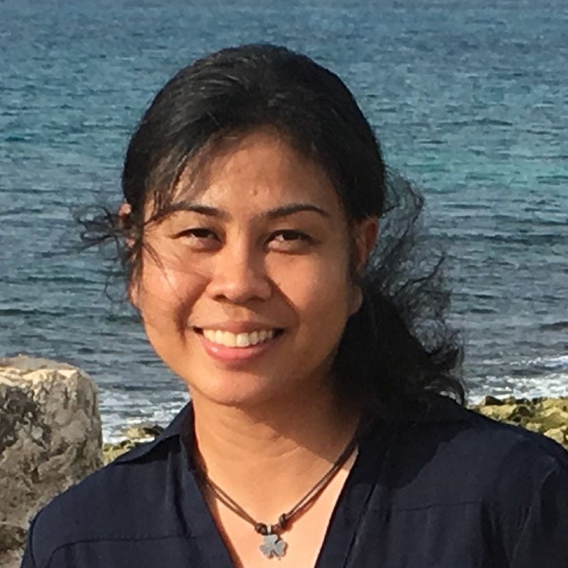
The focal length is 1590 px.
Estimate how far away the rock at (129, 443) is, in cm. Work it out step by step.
Edges: (103, 458), (162, 427)
Real size ≈ 37.1 cm
Size in the image = √((162 − 103)² + (458 − 427)²) = 67 px
Distance from the camera = focal length × real size / size in the image = 1590 × 37.1 / 67 = 880.4 cm
